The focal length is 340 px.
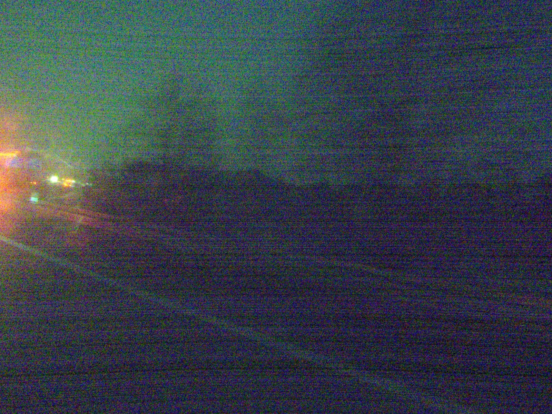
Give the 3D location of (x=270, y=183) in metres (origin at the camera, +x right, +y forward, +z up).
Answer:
(-0.25, 15.77, 1.03)

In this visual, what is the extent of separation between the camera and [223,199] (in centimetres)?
1589

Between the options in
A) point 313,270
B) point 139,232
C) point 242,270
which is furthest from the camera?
point 139,232

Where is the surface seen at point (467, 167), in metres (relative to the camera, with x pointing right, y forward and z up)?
(6.02, 10.70, 1.18)

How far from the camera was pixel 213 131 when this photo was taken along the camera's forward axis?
54.6ft

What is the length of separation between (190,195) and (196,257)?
7.30 meters

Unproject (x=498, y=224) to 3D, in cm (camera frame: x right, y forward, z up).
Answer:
(621, 951, -47)

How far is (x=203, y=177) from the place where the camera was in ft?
55.1

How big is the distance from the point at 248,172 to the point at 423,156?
7.49m

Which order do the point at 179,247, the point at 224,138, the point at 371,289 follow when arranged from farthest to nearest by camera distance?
1. the point at 224,138
2. the point at 179,247
3. the point at 371,289

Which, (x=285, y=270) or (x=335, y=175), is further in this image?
(x=335, y=175)

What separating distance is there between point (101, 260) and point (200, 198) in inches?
361

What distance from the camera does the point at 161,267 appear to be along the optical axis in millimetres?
9325

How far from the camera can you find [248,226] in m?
15.6

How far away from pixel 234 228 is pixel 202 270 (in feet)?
21.8

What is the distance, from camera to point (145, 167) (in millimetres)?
17053

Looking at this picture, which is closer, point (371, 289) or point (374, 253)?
point (371, 289)

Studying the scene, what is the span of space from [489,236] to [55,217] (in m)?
17.3

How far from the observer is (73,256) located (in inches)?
341

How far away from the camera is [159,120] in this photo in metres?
16.4

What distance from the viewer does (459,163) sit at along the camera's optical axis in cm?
1251

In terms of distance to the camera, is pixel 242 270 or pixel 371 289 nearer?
pixel 371 289

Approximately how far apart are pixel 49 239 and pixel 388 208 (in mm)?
11105
